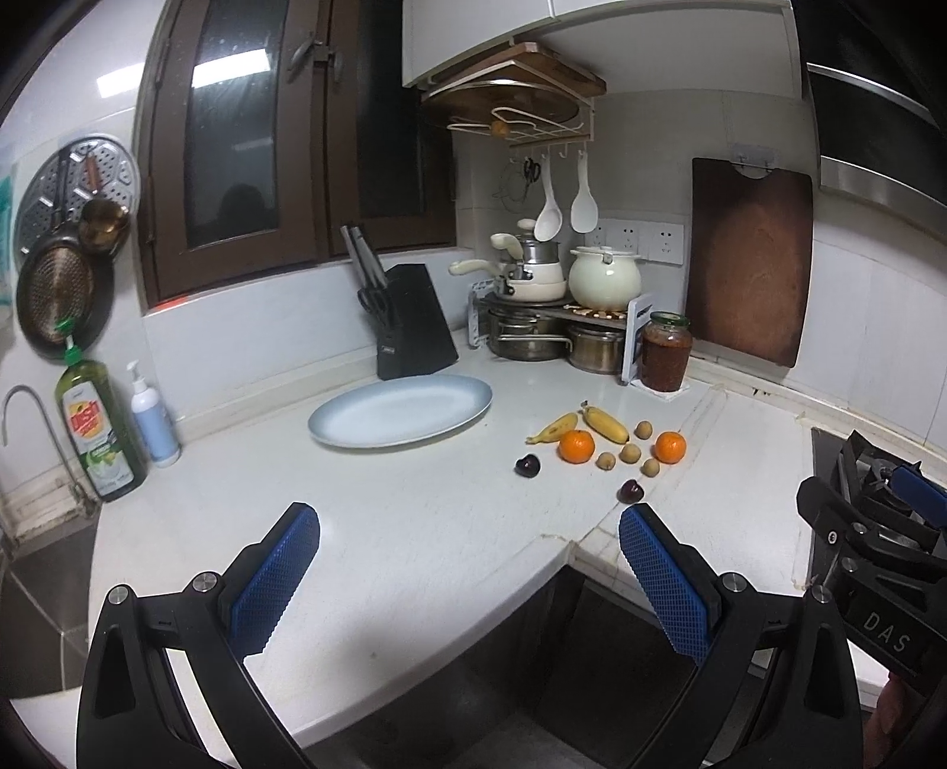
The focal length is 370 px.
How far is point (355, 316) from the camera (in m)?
0.721
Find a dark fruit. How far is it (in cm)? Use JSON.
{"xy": [527, 465], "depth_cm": 43.8}
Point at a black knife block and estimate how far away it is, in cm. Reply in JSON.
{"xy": [415, 345], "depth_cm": 71.4}
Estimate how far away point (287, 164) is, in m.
0.525
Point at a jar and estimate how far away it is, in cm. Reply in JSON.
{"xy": [666, 338], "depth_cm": 60.1}
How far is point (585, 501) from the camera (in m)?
0.394
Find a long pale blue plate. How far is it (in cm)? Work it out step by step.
Location: (396, 412)
Edge pixels: (308, 426), (491, 397)
Span in the image = √((491 − 308)² + (426 − 397)²) = 185 px
Real span ≈ 30.6 cm
Distance from the camera = focal length × real span ÷ span in the image = 370 × 30.6 ÷ 185 = 61.2 cm
